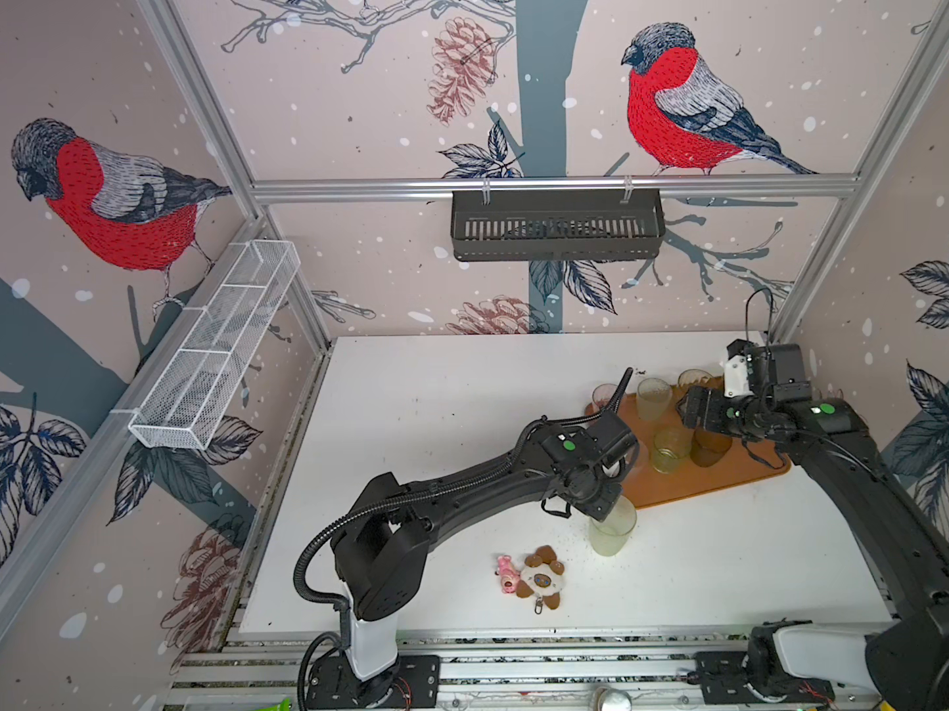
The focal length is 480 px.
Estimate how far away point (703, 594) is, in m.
0.827
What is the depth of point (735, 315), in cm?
121.9
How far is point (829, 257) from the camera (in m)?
1.047
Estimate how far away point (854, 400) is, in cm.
98.3
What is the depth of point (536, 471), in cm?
55.4
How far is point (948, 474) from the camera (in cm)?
75.6
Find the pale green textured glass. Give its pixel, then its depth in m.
(653, 394), 1.058 m
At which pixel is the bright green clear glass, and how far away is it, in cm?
(671, 448), 99.3 cm
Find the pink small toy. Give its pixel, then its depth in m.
(509, 576), 0.814 m
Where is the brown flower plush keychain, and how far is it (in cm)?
(541, 573), 82.6 cm
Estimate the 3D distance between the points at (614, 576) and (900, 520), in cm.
49.6
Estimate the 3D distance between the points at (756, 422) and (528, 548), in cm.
46.6
